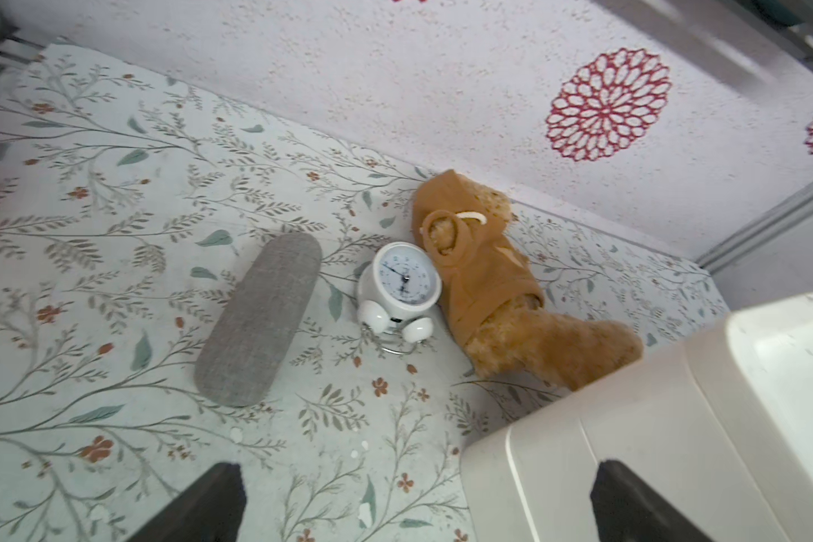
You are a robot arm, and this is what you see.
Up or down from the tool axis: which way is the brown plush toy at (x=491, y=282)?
Down.
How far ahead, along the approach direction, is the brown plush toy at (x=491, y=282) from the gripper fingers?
Around 277 millimetres.
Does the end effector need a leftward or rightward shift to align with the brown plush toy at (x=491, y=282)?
Right.
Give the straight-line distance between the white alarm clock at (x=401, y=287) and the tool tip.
Around 282 millimetres.
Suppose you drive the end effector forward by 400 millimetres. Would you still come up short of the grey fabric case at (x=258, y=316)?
No.
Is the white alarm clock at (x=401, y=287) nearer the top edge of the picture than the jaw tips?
Yes.
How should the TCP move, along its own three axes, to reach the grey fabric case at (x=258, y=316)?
Left: 137 millimetres / down: 86 millimetres / forward: 196 millimetres.
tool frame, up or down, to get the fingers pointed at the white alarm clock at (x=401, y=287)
Down.
